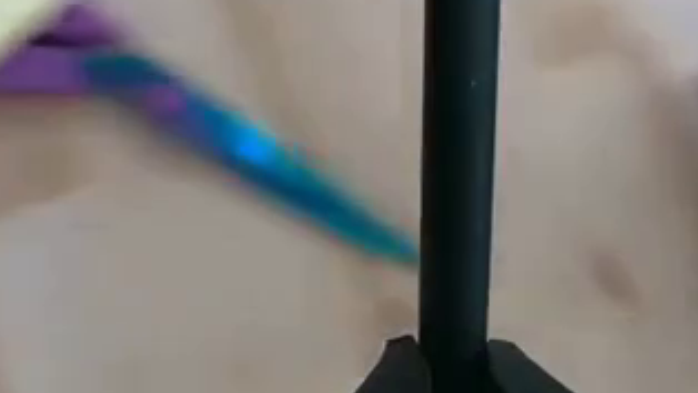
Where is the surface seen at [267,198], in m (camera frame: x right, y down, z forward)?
(-0.023, 0.001, 0.214)

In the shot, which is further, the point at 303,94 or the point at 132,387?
the point at 303,94

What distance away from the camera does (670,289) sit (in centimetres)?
21.9

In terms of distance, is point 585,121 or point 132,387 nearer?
point 132,387

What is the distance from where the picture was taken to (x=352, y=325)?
20.8 cm

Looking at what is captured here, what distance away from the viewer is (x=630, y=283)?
8.60 inches

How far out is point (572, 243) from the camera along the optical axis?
22.0cm

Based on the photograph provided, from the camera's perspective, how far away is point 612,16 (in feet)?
0.782

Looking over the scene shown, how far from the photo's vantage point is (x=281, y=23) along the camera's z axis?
0.228 m

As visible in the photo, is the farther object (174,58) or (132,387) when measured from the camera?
(174,58)

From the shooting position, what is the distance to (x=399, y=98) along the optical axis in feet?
0.739

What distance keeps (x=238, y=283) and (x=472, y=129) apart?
0.125 metres

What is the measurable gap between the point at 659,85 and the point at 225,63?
13.8 cm

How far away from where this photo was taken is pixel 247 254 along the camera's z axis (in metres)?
0.211

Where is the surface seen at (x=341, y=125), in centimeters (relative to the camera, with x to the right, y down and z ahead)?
(-0.2, -2.1, 22.2)

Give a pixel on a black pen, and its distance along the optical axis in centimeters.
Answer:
[463,127], 9.8 centimeters

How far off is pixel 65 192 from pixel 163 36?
0.054 m

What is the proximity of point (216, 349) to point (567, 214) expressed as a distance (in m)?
0.113
